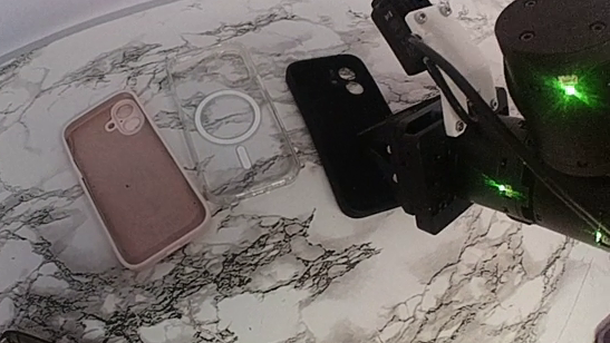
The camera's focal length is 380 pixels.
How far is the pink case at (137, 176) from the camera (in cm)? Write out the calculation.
Physical size ≈ 7.6 cm
Edges: (91, 205), (172, 155)
Size in pixels = √((172 - 91)² + (205 - 155)²) = 95 px
Distance from the camera = focal length × physical size / size in pixels = 380 × 7.6 / 95 = 30.4 cm
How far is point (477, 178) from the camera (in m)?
0.184
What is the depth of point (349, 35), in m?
0.346
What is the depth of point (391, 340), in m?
0.251
